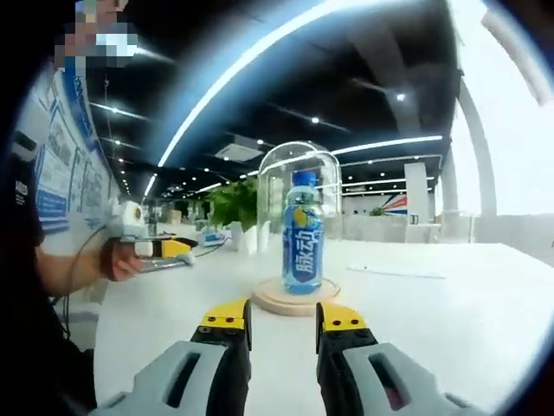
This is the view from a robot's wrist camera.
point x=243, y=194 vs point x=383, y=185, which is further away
point x=383, y=185
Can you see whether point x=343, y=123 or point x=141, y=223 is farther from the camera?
point x=343, y=123
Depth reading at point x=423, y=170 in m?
4.01
